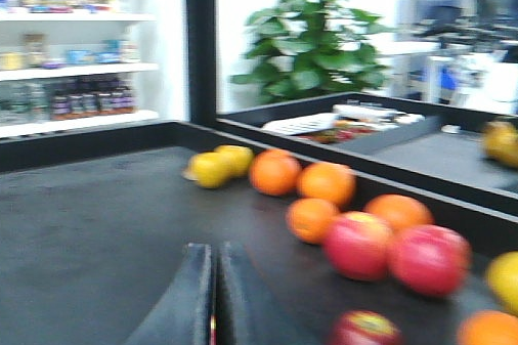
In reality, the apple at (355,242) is 83 millimetres wide.
